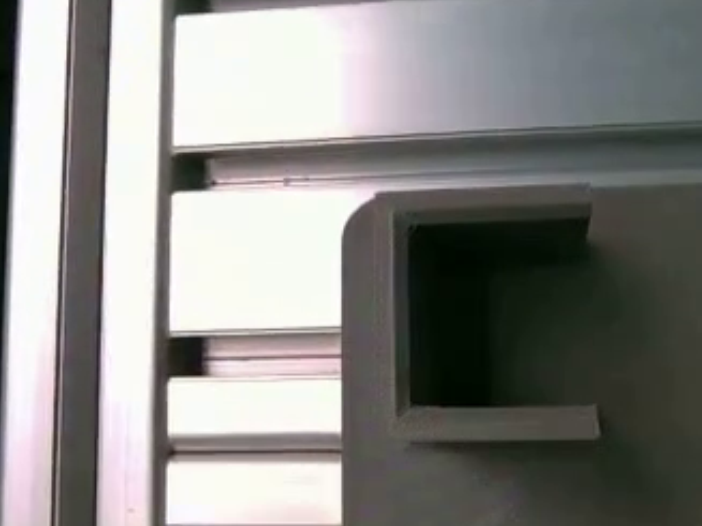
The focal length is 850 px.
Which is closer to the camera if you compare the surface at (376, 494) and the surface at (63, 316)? The surface at (376, 494) is closer.
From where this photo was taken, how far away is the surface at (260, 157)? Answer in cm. It's roughly 17.9 cm from the lens.
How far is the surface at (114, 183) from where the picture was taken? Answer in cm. Looks like 18.1 cm.
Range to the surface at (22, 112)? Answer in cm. Approximately 18.3 cm.
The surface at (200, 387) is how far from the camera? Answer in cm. 17.3 cm.
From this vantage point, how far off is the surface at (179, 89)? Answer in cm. The surface at (179, 89) sits about 18.0 cm away.
